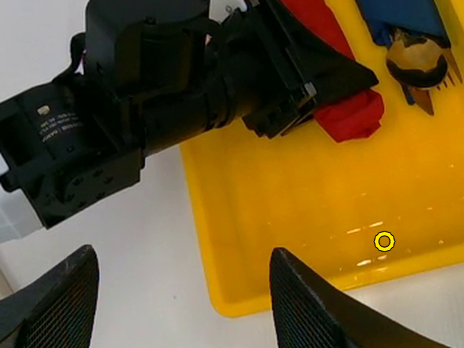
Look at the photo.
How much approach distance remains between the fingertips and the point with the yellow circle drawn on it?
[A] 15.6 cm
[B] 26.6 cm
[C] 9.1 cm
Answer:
A
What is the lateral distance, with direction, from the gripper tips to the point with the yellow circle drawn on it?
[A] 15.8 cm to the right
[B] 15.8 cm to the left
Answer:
A
